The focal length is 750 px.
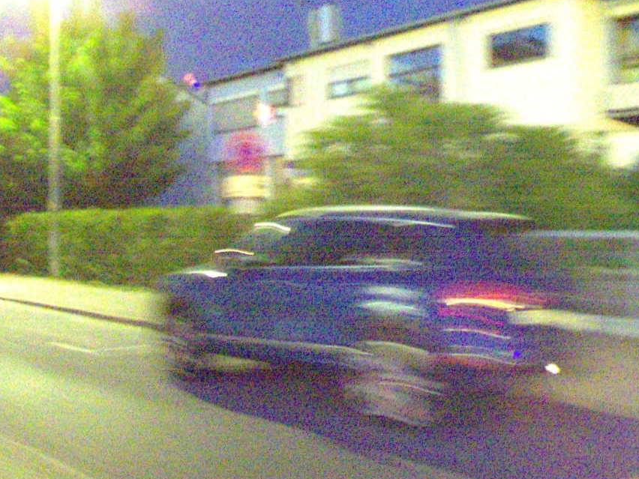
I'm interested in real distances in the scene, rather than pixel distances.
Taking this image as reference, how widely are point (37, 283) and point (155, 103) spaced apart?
818 cm

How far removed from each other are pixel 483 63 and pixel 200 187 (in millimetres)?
23330

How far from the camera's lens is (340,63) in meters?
29.4

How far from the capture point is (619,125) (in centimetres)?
2339

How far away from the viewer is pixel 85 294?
16.6 meters

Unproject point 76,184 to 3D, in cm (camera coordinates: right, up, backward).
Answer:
(-744, 166, -2331)

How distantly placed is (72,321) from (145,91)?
13196 mm

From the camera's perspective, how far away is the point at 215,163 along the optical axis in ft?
130

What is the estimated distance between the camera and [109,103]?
74.5ft

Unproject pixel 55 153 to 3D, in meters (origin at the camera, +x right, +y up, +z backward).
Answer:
(-7.45, 2.38, -21.38)

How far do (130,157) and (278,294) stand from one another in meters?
18.5

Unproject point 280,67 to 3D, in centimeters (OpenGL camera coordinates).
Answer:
(-181, 787, -3515)

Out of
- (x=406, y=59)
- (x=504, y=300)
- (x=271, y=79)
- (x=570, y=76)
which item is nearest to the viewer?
(x=504, y=300)

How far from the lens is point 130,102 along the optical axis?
79.8 feet

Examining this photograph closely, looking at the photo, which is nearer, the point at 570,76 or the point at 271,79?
the point at 570,76

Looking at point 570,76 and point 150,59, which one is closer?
point 570,76

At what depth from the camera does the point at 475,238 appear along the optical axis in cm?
564

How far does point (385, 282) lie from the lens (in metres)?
5.88

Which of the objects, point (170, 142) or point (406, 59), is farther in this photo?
point (406, 59)

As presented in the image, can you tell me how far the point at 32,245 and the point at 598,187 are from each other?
1651 centimetres

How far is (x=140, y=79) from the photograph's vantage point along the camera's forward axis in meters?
24.6

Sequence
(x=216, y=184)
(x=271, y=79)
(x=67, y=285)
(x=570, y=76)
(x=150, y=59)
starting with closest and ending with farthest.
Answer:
(x=67, y=285), (x=570, y=76), (x=150, y=59), (x=271, y=79), (x=216, y=184)

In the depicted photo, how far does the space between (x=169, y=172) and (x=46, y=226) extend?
4717mm
